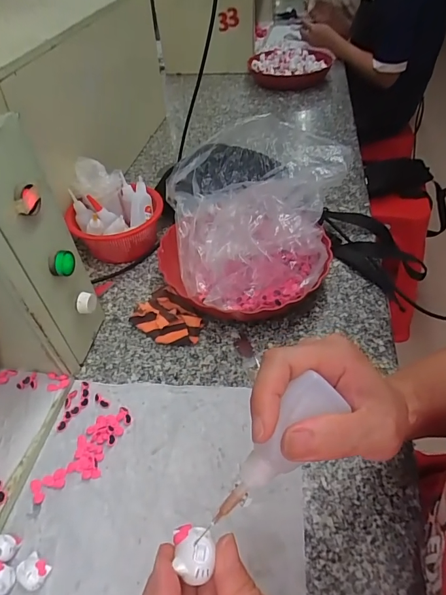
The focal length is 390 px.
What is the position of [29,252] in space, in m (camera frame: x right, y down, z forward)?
(-0.189, -0.044, 0.383)

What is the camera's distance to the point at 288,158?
65.9 centimetres

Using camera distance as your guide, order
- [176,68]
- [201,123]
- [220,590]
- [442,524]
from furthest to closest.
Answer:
1. [176,68]
2. [201,123]
3. [442,524]
4. [220,590]

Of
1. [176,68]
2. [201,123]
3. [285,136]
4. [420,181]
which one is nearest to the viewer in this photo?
[285,136]

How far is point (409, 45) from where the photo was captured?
121.3 centimetres

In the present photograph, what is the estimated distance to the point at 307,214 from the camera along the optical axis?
54.3 centimetres

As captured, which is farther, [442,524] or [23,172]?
[23,172]

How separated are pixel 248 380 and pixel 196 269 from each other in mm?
188

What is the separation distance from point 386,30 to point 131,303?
4.132 feet

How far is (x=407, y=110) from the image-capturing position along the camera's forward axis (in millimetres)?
1357

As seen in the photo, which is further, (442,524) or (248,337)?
(248,337)

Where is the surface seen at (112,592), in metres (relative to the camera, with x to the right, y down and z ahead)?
(-0.094, 0.251, 0.334)

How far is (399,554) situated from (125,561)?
0.242 m

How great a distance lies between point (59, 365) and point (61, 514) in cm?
15.7

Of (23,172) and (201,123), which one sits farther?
(201,123)

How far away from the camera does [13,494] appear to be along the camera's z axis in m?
0.390

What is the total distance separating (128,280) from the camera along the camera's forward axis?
2.007 feet

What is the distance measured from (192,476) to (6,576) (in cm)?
17.6

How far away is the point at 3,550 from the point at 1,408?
0.147 metres

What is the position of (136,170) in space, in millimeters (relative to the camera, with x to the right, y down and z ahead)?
(-189, -278, 857)

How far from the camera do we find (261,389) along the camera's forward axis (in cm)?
19.8

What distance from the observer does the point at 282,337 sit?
51.7cm

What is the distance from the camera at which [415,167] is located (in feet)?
3.975
